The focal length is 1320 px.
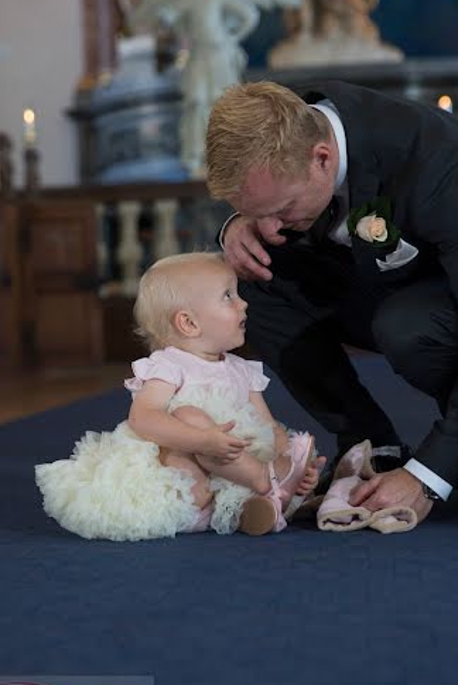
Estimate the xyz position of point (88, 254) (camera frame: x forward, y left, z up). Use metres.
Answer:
(7.30, 0.78, 0.48)

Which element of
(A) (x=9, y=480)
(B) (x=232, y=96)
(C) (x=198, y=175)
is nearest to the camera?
(B) (x=232, y=96)

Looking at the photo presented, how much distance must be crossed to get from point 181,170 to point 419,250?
778 centimetres

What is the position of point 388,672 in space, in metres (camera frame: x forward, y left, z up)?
(1.59, -0.19, -0.39)

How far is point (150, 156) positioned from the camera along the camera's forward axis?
34.2 feet

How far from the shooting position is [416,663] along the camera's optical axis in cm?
162

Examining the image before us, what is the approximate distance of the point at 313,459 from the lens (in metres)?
2.56

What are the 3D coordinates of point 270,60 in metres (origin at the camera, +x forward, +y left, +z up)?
(10.76, -0.34, 2.31)

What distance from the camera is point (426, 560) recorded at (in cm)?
217

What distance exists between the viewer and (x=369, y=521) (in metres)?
2.41

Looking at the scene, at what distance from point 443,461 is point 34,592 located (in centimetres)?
77

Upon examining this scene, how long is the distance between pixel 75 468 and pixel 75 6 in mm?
8825

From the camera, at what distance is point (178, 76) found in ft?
33.5

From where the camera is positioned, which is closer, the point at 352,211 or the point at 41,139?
the point at 352,211

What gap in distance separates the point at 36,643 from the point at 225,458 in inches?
26.6

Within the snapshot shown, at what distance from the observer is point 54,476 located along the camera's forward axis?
248 cm

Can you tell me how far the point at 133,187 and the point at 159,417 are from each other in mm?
5683

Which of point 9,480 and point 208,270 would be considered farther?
point 9,480

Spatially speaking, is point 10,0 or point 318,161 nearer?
point 318,161

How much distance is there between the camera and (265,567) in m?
2.16

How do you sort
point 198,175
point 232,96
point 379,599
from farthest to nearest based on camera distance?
point 198,175
point 232,96
point 379,599

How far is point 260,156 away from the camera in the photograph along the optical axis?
2228 mm

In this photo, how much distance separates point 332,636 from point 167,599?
0.32 metres
